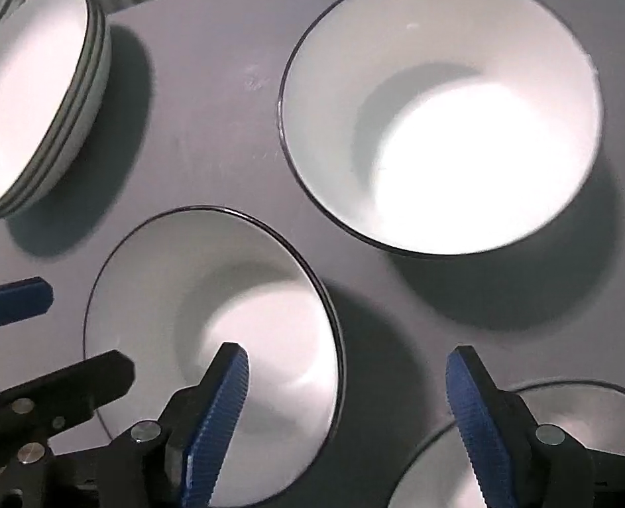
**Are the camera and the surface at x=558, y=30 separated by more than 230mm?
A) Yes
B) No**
B

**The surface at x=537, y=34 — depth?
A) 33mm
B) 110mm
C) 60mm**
B

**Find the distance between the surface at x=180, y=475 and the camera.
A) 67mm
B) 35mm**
A

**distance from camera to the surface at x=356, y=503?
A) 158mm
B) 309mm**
A

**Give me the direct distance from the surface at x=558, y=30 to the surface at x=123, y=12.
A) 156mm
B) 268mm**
B

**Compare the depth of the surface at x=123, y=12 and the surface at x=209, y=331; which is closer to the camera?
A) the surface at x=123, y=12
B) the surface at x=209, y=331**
B

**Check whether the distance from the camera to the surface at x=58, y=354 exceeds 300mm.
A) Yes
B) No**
B

